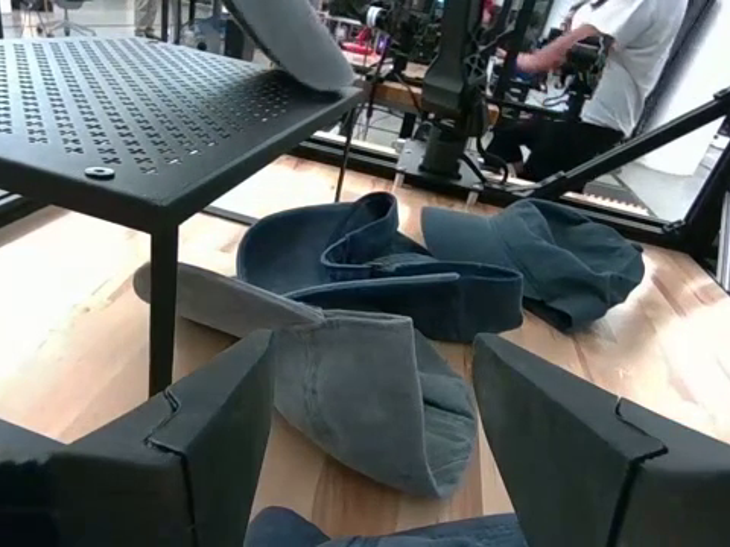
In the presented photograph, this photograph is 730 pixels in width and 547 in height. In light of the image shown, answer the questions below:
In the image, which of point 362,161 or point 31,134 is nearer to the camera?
point 31,134

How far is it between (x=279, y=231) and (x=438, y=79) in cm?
39.6

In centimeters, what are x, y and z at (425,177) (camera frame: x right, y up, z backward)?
(9.1, 14.8, -76.7)

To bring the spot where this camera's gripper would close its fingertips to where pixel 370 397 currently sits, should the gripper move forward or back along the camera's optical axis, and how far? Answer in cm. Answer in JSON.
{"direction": "forward", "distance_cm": 14.2}

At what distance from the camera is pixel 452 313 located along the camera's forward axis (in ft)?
1.297

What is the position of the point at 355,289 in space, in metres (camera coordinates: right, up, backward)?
(-0.008, -0.012, -0.357)

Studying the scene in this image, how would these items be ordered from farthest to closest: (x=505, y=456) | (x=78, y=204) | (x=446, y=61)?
1. (x=446, y=61)
2. (x=78, y=204)
3. (x=505, y=456)

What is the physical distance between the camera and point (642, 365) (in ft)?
1.449

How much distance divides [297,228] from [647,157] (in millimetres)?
650

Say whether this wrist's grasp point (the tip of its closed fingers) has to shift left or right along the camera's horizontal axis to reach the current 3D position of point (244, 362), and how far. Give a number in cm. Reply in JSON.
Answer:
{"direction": "left", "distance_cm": 2.4}

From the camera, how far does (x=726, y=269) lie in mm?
642

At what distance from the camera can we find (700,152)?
0.760 m

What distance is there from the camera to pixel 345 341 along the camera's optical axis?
0.812ft

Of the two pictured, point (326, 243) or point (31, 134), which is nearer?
point (31, 134)

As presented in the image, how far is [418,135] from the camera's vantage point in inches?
31.24

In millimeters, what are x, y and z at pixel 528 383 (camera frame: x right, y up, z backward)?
(27, -18, -83)

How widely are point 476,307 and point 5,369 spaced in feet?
1.087

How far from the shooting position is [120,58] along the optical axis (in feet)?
1.161

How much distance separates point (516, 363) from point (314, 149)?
757mm

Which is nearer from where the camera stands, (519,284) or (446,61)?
(519,284)

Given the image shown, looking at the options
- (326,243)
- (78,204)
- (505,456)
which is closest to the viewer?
(505,456)

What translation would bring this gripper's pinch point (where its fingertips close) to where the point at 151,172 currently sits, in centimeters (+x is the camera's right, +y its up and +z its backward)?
(-8.5, 5.9, -7.6)

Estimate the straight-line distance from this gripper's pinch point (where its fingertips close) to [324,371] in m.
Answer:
0.152

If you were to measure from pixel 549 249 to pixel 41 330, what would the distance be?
1.392 feet

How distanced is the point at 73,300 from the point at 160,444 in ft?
1.192

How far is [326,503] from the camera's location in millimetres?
254

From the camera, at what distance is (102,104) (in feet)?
0.814
